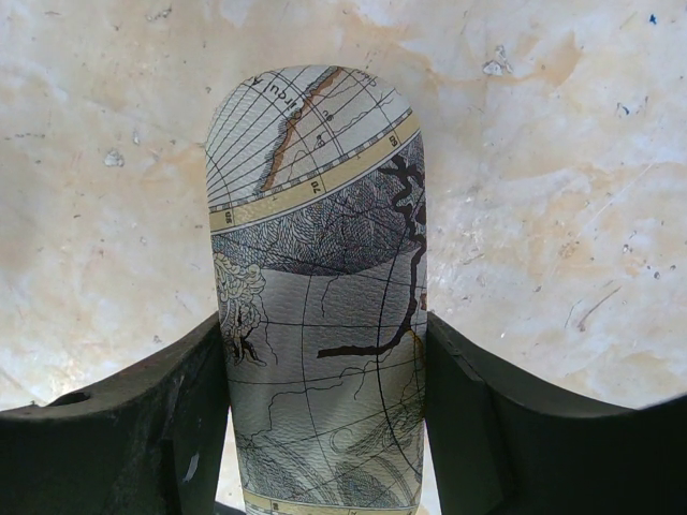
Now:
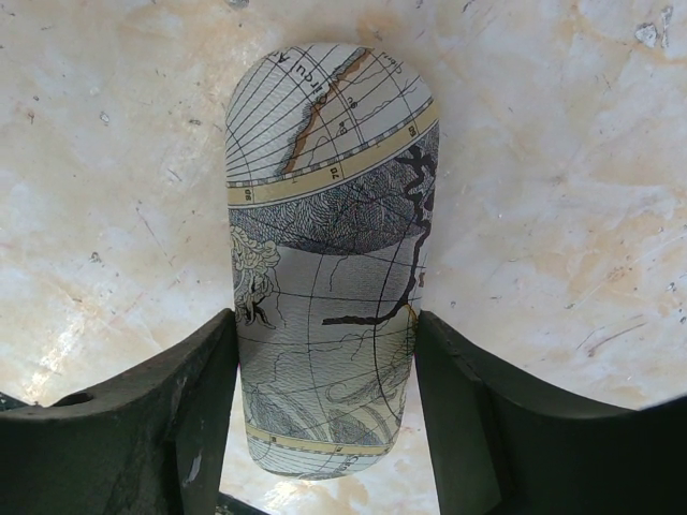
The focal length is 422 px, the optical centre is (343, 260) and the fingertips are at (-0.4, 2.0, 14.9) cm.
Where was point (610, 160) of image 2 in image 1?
[511, 162]
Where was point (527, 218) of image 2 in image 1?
[464, 225]
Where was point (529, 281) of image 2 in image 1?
[490, 276]
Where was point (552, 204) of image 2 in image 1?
[479, 209]
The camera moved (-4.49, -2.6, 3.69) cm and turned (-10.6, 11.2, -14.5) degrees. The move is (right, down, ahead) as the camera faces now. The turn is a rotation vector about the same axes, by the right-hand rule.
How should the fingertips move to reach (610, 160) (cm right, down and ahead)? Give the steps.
Same point in image 1: (511, 162)
Lens distortion: small
Corrected for the turn = (511, 162) rotated by (10.6, -11.2, 14.5) degrees = (456, 121)
Shift in x = 456 - 610 = -154 px
Pixels from centre = 456 - 343 = 113 px
Depth = (focal length * move right - pixels from centre * move ahead) / shift = (422 * (-4.49) - 113 * 3.69) / (-154) = (-1894.78 - 416.97) / (-154) = -2311.75 / (-154) = 15.0 cm
Right of the camera = (x - centre x) * depth / focal length = (610 - 343) * 15.0 / 422 = 9.5 cm
Down from the camera = (y - centre y) * depth / focal length = (160 - 260) * 15.0 / 422 = -3.6 cm
Offset = (right, down, depth) - fingertips = (9.5, -3.6, 15.0) - (-0.4, 2.0, 14.9) = (9.9, -5.6, 0.1) cm
Between the fingers? no
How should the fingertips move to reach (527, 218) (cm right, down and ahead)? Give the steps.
Same point in image 1: (464, 225)
Lens distortion: small
Corrected for the turn = (464, 225) rotated by (10.6, -11.2, 14.5) degrees = (396, 169)
Shift in x = 396 - 527 = -131 px
Pixels from centre = 396 - 343 = 53 px
Depth = (focal length * move right - pixels from centre * move ahead) / shift = (422 * (-4.49) - 53 * 3.69) / (-131) = (-1894.78 - 195.57) / (-131) = -2090.35 / (-131) = 16.0 cm
Right of the camera = (x - centre x) * depth / focal length = (527 - 343) * 16.0 / 422 = 7.0 cm
Down from the camera = (y - centre y) * depth / focal length = (218 - 260) * 16.0 / 422 = -1.6 cm
Offset = (right, down, depth) - fingertips = (7.0, -1.6, 16.0) - (-0.4, 2.0, 14.9) = (7.4, -3.6, 1.1) cm
Between the fingers? no
